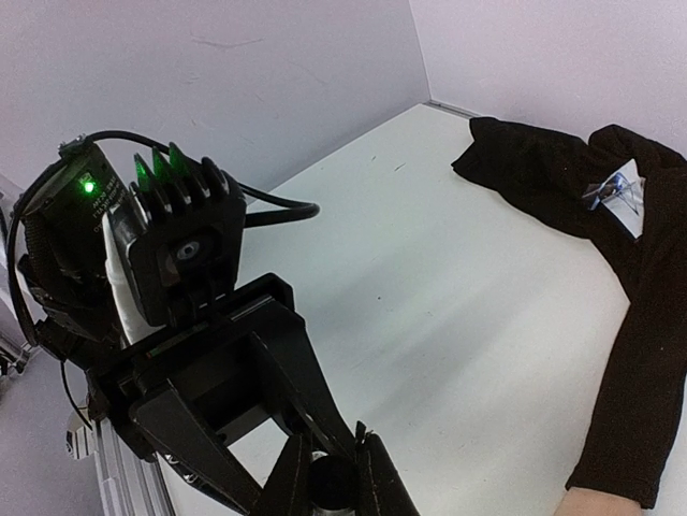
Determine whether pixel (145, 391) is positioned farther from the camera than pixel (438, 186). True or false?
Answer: false
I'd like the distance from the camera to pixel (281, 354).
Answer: 0.139 m
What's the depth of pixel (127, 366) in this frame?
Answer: 0.128 m
